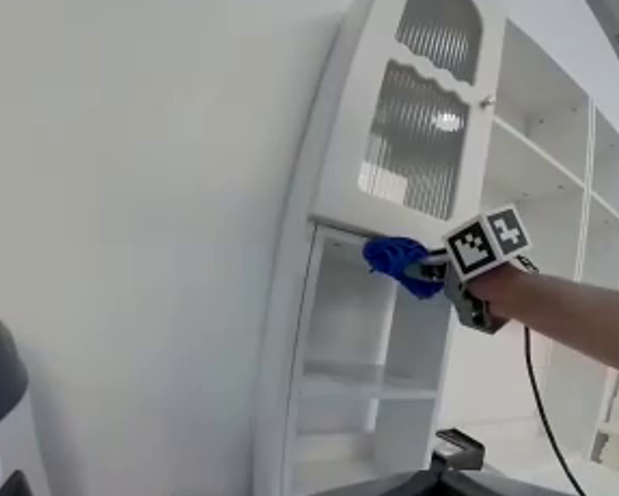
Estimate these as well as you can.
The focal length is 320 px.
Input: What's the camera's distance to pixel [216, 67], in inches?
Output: 28.1 inches
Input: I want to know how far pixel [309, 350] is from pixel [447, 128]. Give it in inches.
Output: 20.9 inches
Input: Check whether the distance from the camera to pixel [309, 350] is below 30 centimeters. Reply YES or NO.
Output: NO
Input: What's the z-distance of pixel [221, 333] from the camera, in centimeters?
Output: 66.5 centimeters
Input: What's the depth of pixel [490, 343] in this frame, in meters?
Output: 0.814 meters
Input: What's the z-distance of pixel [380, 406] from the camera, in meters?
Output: 0.695 meters
